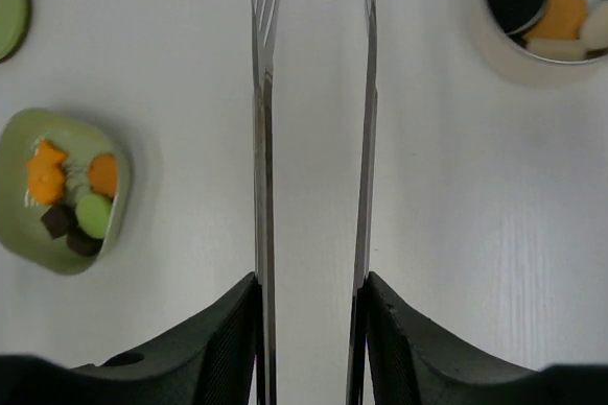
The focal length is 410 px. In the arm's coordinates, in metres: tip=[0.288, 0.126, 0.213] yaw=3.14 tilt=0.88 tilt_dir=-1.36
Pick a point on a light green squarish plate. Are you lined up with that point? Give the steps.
Light green squarish plate: pixel (13, 211)
Going straight down, the gripper lands at: (373, 240)
Error right in the image ≈ -0.359 m
Error up in the image ≈ 0.023 m
Image right, in the arm's axes = (cos(yaw), sin(yaw)) = (cos(3.14), sin(3.14)) = (-1.000, 0.002)
Image up, in the arm's axes = (-sin(yaw), cos(yaw)) = (-0.002, -1.000)
Move = error right × image right + error up × image up = -0.359 × (-1.000, 0.002) + 0.023 × (-0.002, -1.000) = (0.359, -0.024) m
Target = tip + move = (0.288, 0.126) + (0.359, -0.024) = (0.647, 0.102) m
Distance to move = √(0.359² + (-0.024)²) = 0.360 m
Lined up (within 0.02 m)? 0.360 ≥ 0.02, so no
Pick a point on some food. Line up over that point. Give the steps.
Food: pixel (103, 169)
Going straight down, the gripper lands at: (373, 240)
Error right in the image ≈ -0.254 m
Error up in the image ≈ 0.064 m
Image right, in the arm's axes = (cos(yaw), sin(yaw)) = (cos(3.14), sin(3.14)) = (-1.000, 0.002)
Image up, in the arm's axes = (-sin(yaw), cos(yaw)) = (-0.002, -1.000)
Move = error right × image right + error up × image up = -0.254 × (-1.000, 0.002) + 0.064 × (-0.002, -1.000) = (0.254, -0.065) m
Target = tip + move = (0.288, 0.126) + (0.254, -0.065) = (0.542, 0.061) m
Distance to move = √(0.254² + (-0.065)²) = 0.262 m
Lined up to begin with (within 0.02 m)? 0.262 ≥ 0.02, so no
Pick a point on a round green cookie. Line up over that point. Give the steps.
Round green cookie: pixel (92, 211)
Going straight down, the gripper lands at: (373, 240)
Error right in the image ≈ -0.264 m
Error up in the image ≈ 0.024 m
Image right, in the arm's axes = (cos(yaw), sin(yaw)) = (cos(3.14), sin(3.14)) = (-1.000, 0.002)
Image up, in the arm's axes = (-sin(yaw), cos(yaw)) = (-0.002, -1.000)
Move = error right × image right + error up × image up = -0.264 × (-1.000, 0.002) + 0.024 × (-0.002, -1.000) = (0.264, -0.025) m
Target = tip + move = (0.288, 0.126) + (0.264, -0.025) = (0.552, 0.101) m
Distance to move = √(0.264² + (-0.025)²) = 0.265 m
Lined up to begin with (within 0.02 m)? 0.265 ≥ 0.02, so no
